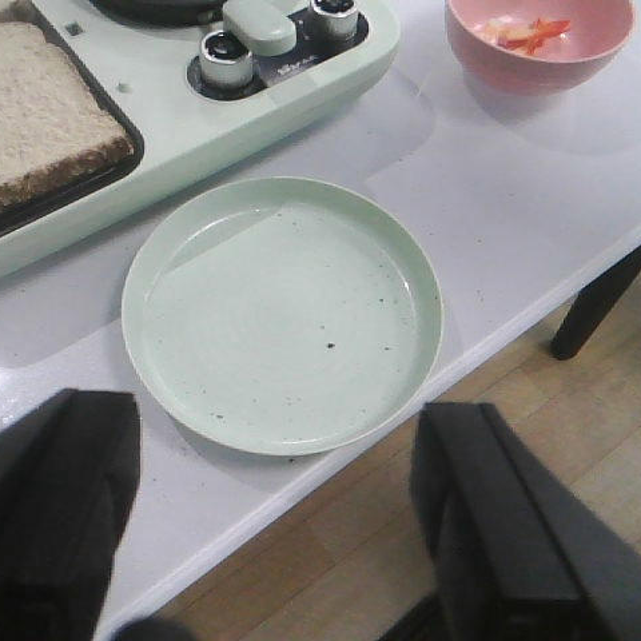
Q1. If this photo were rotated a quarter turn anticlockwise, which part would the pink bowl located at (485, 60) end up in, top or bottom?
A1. top

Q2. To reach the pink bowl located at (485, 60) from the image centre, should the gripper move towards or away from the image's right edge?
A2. towards

